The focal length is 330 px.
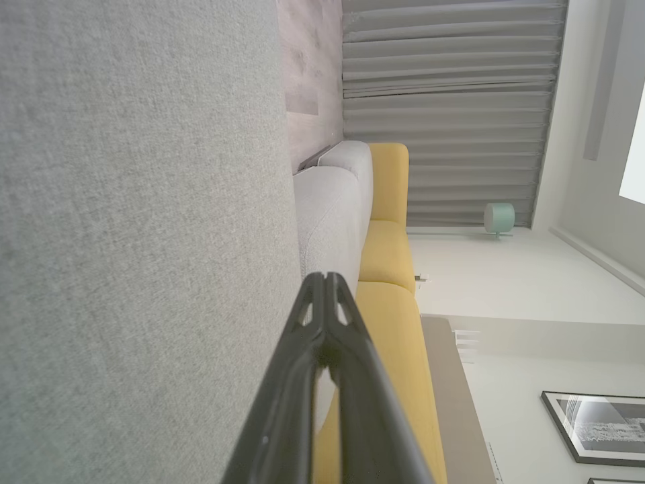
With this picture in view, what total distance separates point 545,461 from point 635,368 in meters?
1.072

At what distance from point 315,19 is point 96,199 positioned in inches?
95.90

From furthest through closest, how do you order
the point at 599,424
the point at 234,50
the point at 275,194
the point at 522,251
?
the point at 522,251 > the point at 599,424 > the point at 275,194 > the point at 234,50

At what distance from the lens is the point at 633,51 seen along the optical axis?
2440 millimetres

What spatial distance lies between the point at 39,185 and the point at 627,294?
3.054 m

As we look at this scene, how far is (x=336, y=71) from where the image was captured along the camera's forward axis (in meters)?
2.978

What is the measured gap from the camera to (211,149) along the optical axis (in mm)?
196

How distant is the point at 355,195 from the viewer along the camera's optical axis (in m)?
1.412

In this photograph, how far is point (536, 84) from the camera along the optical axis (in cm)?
311.0

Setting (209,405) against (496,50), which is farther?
(496,50)

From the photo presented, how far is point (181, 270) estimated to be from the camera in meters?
0.168

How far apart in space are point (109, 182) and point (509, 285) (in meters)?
2.692

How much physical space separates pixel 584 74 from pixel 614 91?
1.262 feet

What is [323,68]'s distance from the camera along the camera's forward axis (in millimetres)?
2423

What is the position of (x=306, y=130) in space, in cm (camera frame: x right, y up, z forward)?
(-9.1, 65.5, 196.5)

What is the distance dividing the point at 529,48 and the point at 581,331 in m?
2.608

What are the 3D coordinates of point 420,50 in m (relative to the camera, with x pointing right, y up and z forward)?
(0.935, 1.826, 3.190)

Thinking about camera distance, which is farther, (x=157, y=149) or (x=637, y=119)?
(x=637, y=119)

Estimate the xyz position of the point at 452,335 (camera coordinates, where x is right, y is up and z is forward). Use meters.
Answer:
(0.720, -0.517, 1.792)

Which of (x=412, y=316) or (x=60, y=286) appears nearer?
(x=60, y=286)

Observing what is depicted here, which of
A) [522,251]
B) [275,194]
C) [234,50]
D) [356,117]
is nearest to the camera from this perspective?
[234,50]

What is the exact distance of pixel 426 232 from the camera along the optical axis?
357.5 centimetres

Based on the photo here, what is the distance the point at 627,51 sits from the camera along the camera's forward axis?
8.247 feet
